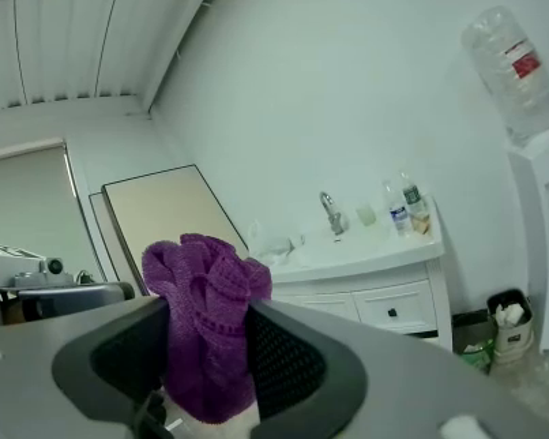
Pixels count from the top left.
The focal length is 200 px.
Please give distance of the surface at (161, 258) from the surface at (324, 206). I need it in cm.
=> Best guess: 118 cm.
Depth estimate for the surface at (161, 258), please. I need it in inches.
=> Estimated at 4 in.
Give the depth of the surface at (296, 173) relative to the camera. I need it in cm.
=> 133 cm, roughly.
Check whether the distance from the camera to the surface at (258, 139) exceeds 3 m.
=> nope
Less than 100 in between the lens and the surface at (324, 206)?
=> yep
